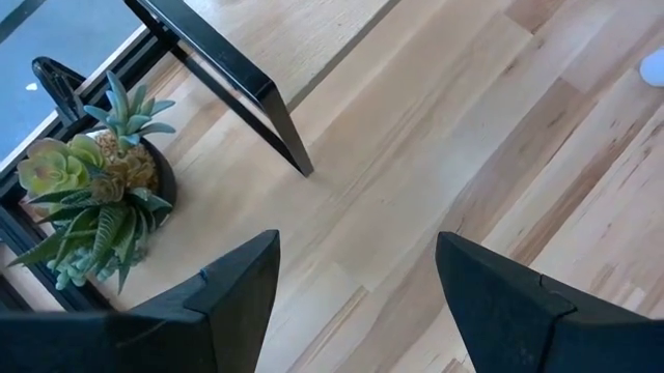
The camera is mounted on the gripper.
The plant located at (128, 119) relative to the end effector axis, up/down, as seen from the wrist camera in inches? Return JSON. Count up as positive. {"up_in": 0.7}
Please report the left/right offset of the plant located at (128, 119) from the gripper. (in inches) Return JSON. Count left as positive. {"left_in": 6.7}
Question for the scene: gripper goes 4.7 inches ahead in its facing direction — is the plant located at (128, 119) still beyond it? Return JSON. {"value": true}
